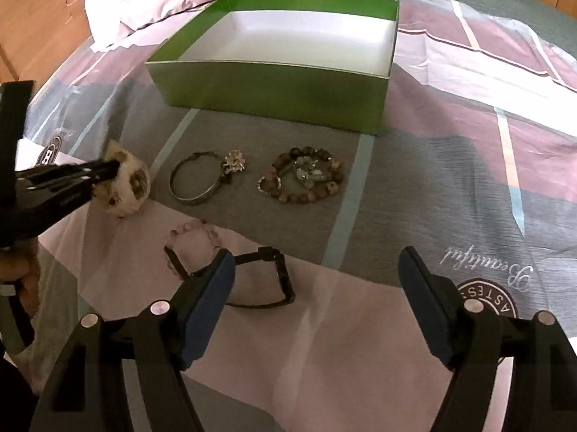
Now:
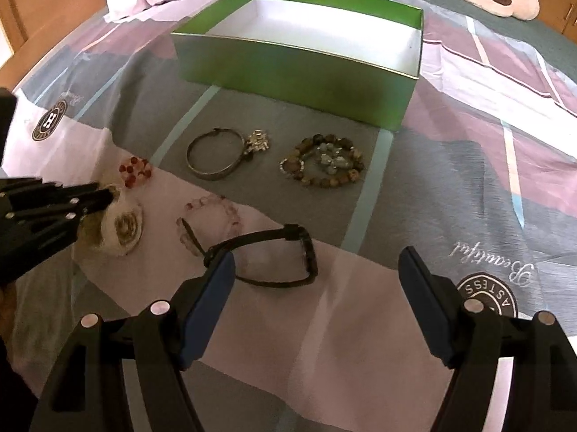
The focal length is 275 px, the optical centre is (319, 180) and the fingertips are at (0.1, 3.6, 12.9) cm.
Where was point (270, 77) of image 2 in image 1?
[247, 94]
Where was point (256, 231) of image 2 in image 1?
[237, 254]
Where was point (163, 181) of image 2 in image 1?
[149, 210]
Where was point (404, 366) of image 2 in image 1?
[396, 379]
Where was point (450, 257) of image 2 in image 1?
[441, 265]
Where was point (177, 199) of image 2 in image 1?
[163, 227]
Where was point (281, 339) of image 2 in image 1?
[266, 358]
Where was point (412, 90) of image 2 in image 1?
[386, 91]
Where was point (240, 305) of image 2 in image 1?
[227, 326]
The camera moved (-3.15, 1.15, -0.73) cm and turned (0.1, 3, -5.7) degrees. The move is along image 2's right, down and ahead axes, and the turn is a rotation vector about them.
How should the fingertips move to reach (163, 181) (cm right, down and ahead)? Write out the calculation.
Same point in image 1: (149, 210)
Lens distortion: too large to triangulate
Estimated depth ≈ 22.8 cm
Right of the camera ≈ -14.6 cm
Down from the camera ≈ 0.1 cm
From the fingertips = (right, down, depth) - fingertips = (-14.6, 0.1, 22.8) - (0.1, 3.6, 12.9) = (-14.7, -3.5, 9.9) cm
Between the fingers? no
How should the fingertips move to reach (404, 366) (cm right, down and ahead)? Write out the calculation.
Same point in image 1: (396, 379)
Lens distortion: too large to triangulate
Estimated depth ≈ 16.0 cm
Right of the camera ≈ 6.2 cm
Down from the camera ≈ 13.6 cm
From the fingertips = (right, down, depth) - fingertips = (6.2, 13.6, 16.0) - (0.1, 3.6, 12.9) = (6.1, 10.0, 3.1) cm
Between the fingers? no
